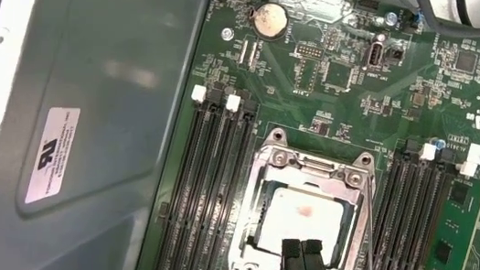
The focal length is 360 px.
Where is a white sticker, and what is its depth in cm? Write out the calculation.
Location: (47, 178)
Edges: (41, 198), (65, 108)
Apparent size = sqrt((65 - 41)**2 + (198 - 108)**2) = 93 px
Real size ~ 3.0 cm
Depth = focal length * real size / apparent size = 360 * 3.0 / 93 = 11.6 cm
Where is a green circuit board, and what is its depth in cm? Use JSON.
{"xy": [341, 107], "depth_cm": 22.3}
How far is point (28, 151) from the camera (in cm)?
10.3
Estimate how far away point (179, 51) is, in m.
0.20
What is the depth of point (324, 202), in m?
0.21
